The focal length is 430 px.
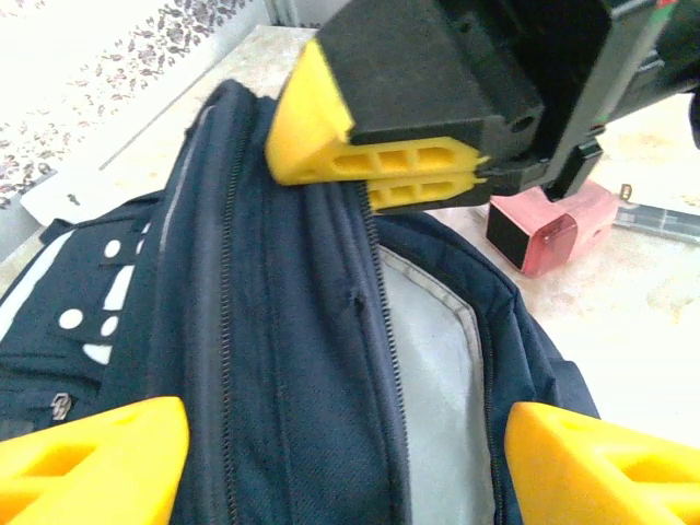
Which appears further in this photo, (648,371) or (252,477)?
(648,371)

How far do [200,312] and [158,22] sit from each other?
62.0 centimetres

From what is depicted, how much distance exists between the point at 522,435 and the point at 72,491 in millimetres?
79

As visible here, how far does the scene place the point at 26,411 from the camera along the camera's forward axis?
286 millimetres

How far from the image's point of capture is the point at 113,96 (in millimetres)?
560

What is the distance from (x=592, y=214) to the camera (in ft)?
1.038

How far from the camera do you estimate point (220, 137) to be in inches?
5.60

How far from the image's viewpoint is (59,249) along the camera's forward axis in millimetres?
356

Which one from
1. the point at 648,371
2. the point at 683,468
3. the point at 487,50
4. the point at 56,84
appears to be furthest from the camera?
the point at 56,84

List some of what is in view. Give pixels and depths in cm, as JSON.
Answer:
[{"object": "pink block", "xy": [547, 230], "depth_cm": 31.9}]

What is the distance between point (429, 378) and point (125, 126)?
21.34 inches

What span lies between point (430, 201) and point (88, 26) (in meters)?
0.562

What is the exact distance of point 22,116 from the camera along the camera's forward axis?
476mm

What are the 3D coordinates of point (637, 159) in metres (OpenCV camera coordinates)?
(0.282, -0.102, 0.407)

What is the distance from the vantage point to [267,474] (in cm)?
11.6

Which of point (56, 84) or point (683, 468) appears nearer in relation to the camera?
point (683, 468)

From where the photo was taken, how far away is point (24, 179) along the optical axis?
49.5 centimetres

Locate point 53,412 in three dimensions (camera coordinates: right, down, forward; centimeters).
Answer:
(-19.3, 9.8, 28.3)
